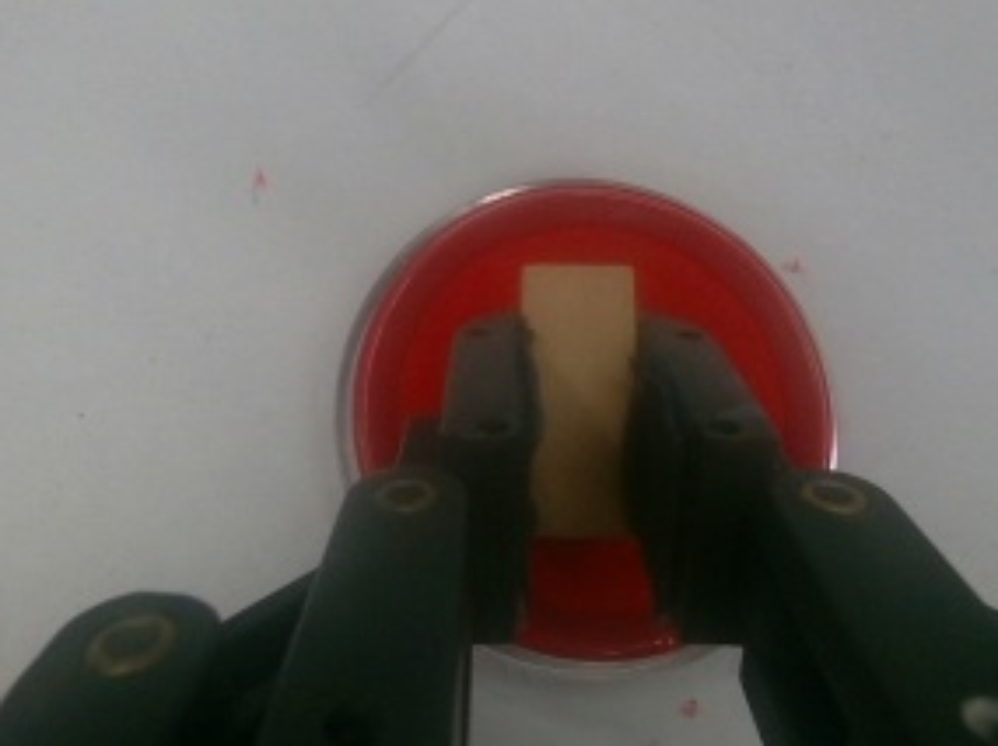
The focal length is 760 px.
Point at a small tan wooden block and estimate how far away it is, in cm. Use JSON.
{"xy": [579, 313], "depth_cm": 9.8}
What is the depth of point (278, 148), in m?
0.141
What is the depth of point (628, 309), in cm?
9.8
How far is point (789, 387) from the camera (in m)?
0.122
